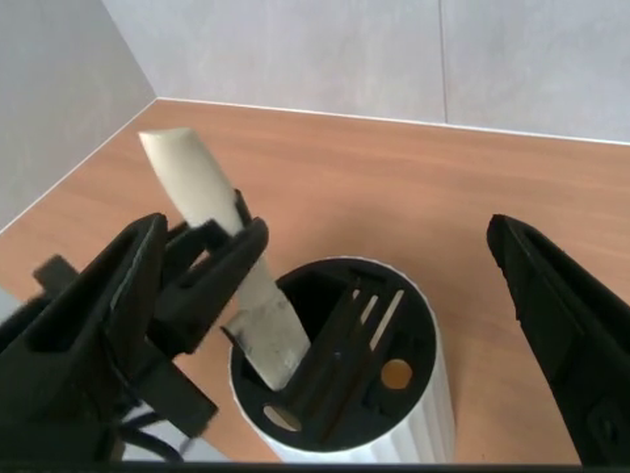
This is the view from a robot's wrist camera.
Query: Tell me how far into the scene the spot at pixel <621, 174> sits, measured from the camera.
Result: 58.1 cm
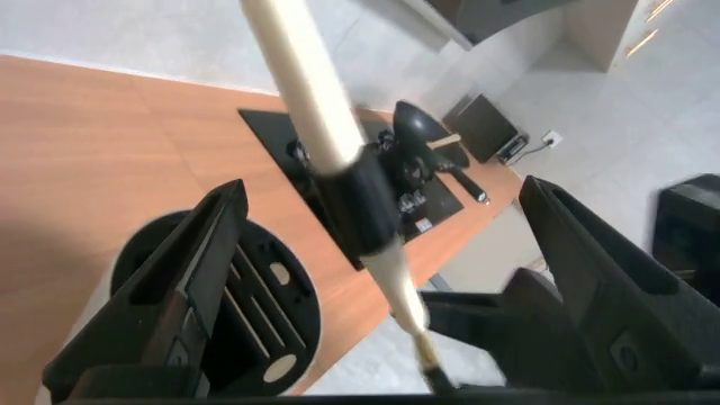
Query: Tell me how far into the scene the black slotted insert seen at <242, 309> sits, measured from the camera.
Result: 23.9 cm
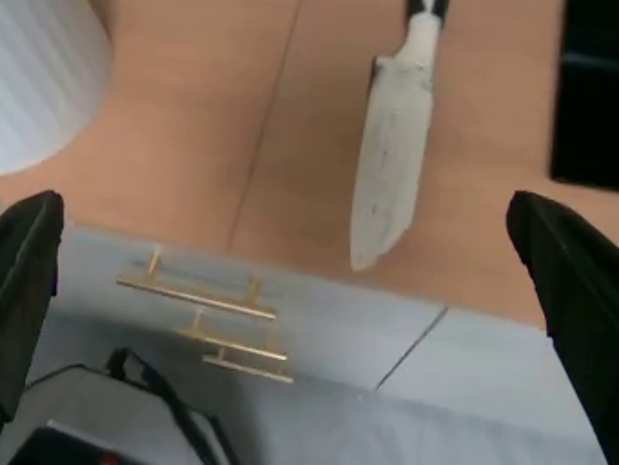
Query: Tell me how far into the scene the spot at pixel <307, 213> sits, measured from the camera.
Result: 41.1 cm
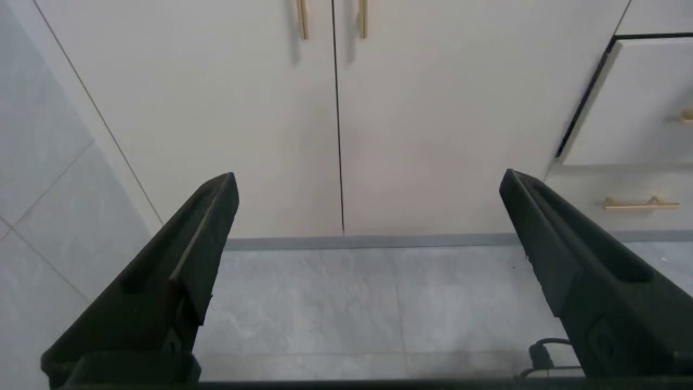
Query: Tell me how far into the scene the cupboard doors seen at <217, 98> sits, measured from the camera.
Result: 58.3 cm
